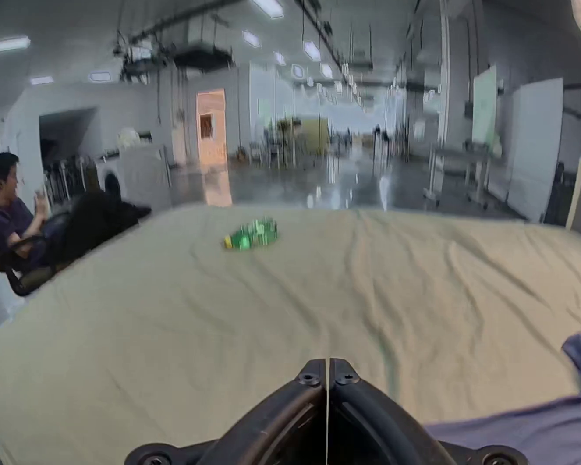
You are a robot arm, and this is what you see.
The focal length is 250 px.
The depth of the spot at pixel (338, 104) exceeds that of the spot at pixel (336, 177) by 2.1 m.
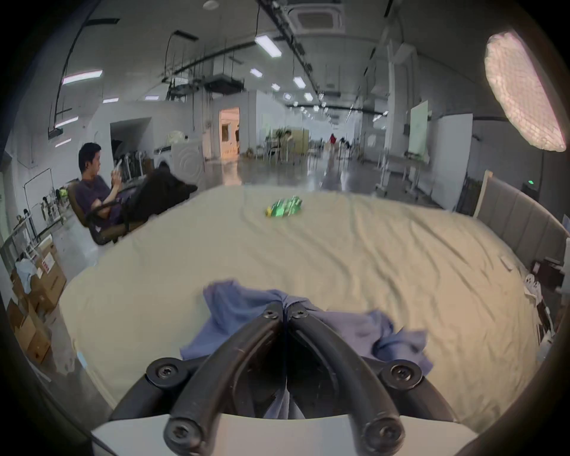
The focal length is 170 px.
The depth of the spot at pixel (419, 225) exceeds that of the spot at pixel (335, 364) by 0.6 m.
